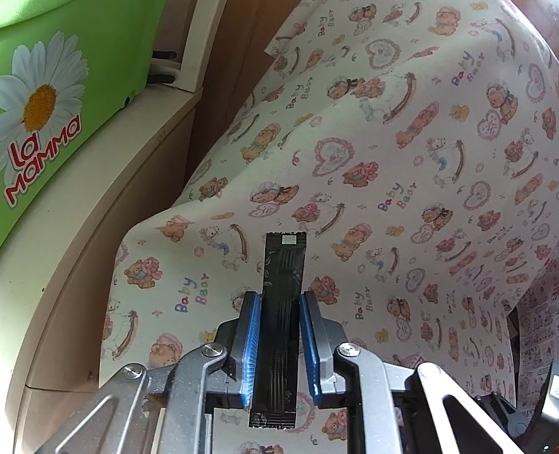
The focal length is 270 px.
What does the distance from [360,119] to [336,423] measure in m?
0.238

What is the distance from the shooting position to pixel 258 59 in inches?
17.54

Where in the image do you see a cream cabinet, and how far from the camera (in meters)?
(76, 236), 0.171 meters

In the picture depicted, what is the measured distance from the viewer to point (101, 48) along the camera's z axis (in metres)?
0.150

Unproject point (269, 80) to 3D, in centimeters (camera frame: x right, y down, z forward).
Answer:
(-1.3, -19.9, 32.2)

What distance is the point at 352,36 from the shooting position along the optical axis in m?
0.224

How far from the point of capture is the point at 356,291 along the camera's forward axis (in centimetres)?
26.6

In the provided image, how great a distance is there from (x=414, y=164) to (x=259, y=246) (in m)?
0.160

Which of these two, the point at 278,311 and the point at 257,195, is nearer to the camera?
the point at 278,311

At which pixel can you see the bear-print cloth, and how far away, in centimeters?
[409,137], 18.2 centimeters

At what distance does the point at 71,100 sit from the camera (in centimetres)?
15.1

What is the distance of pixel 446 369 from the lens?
0.245 m

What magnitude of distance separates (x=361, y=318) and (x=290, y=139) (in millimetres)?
186

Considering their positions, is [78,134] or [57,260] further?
[78,134]

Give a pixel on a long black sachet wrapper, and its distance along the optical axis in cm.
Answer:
(282, 301), 11.4 cm

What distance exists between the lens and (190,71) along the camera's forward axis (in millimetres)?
310

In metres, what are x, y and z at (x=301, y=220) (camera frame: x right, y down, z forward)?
(0.020, -0.006, 0.245)

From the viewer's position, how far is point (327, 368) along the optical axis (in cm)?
7.3

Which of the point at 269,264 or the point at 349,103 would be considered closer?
the point at 269,264

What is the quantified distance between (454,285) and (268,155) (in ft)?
1.053
